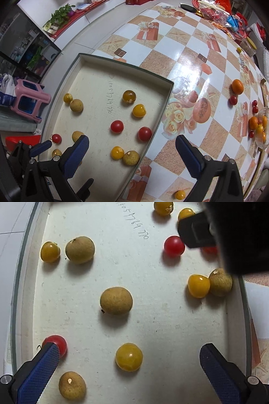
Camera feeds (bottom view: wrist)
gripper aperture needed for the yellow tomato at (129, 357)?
2.2 cm
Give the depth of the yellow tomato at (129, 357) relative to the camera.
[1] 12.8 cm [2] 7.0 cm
1
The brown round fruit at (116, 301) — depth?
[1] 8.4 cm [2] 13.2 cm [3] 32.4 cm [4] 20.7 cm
2
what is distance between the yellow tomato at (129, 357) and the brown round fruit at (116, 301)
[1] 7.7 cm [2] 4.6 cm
2
